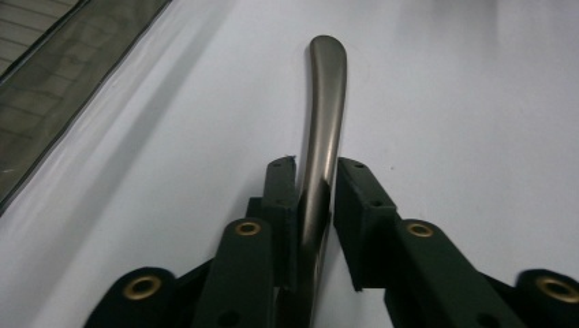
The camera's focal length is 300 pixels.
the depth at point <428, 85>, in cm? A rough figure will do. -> around 15 cm
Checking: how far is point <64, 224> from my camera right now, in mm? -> around 104 mm
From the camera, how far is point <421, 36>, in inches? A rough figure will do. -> around 7 in
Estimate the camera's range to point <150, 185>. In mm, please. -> around 114 mm
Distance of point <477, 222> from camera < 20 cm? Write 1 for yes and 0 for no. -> 1
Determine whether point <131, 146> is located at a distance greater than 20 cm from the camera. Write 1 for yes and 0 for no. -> 0
